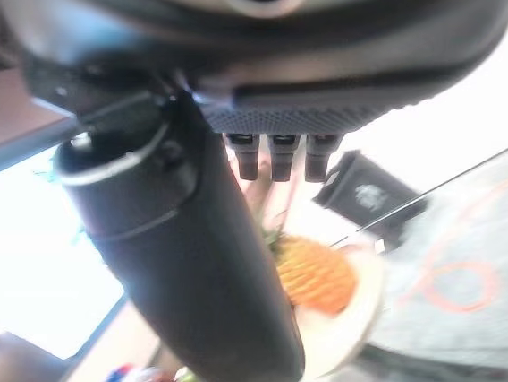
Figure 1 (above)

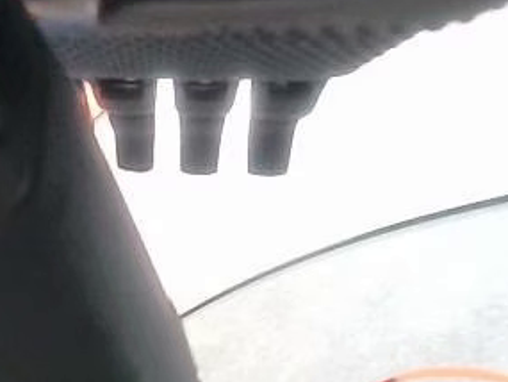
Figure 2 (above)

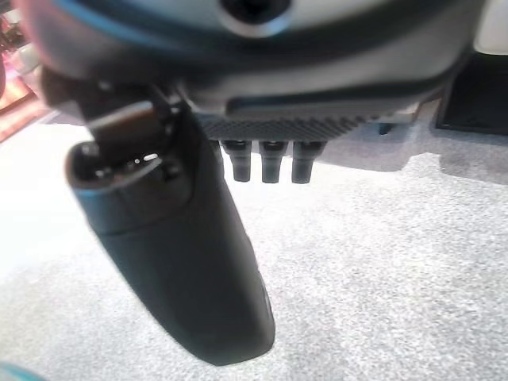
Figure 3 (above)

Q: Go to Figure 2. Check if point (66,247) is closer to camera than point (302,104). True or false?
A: true
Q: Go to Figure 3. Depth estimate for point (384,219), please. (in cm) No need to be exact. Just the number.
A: 49
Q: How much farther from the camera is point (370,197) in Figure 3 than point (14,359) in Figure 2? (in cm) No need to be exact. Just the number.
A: 48
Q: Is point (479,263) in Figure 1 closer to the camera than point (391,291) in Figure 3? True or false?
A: false
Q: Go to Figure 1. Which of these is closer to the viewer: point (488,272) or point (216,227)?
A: point (216,227)
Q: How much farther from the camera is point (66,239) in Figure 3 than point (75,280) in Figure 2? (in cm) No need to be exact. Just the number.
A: 68
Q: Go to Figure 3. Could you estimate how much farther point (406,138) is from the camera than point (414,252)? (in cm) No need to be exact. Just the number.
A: 21
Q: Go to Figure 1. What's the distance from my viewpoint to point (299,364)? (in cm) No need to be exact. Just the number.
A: 9
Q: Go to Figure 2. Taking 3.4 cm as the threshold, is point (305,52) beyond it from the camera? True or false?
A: true
